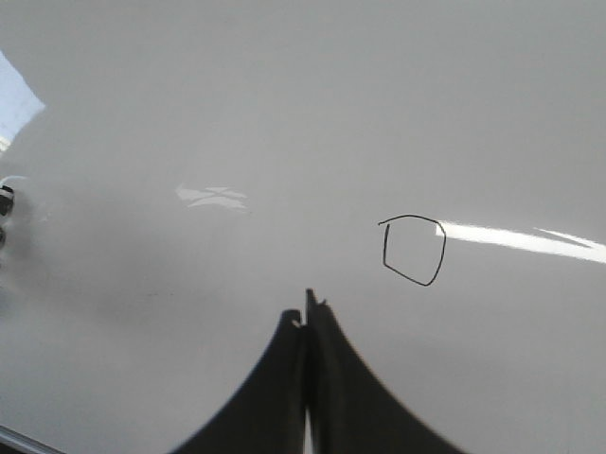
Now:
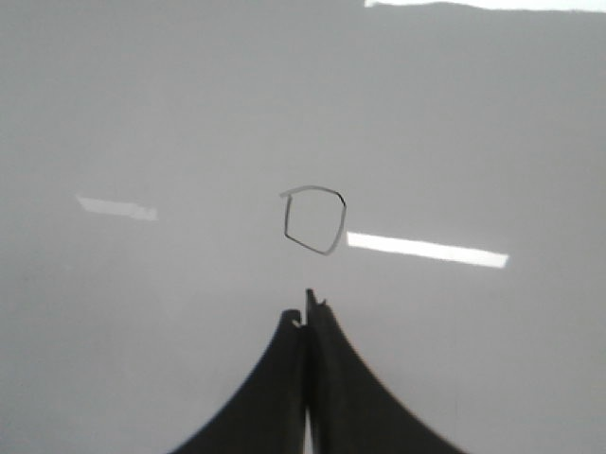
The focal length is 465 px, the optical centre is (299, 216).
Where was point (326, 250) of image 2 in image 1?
[427, 282]
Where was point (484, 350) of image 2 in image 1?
[596, 392]
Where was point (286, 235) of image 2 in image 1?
[385, 264]
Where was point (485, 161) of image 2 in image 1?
[601, 191]
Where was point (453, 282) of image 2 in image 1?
[563, 319]
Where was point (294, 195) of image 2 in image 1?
[392, 222]
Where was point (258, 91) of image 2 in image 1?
[356, 120]
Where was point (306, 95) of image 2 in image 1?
[404, 123]
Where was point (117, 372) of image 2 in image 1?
[229, 384]
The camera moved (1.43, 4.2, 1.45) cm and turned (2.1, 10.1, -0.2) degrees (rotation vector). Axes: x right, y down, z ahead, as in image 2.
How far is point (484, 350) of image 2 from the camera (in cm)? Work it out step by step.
Match in image 1: (596, 392)
Lens distortion: small
With the camera's turn undone = (596, 392) rotated by (-2.1, -10.1, 0.2) degrees = (494, 396)
Disparity in y = 396 − 350 = 46 px
Pixels from centre = 396 − 216 = 180 px
Depth = (focal length × move down − pixels from centre × move ahead) / disparity = (465 × 4.2 − 180 × 1.45) / 46 = (1953 − 261) / 46 = 1692 / 46 = 36.8 cm
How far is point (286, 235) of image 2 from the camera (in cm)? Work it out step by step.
Match in image 1: (385, 264)
Lens distortion: small
With the camera's turn undone = (385, 264) rotated by (-2.1, -10.1, 0.2) degrees = (302, 281)
Disparity in y = 281 − 235 = 46 px
Pixels from centre = 281 − 216 = 65 px
Depth = (focal length × move down − pixels from centre × move ahead) / disparity = (465 × 4.2 − 65 × 1.45) / 46 = (1953 − 94.25) / 46 = 1858.75 / 46 = 40.4 cm
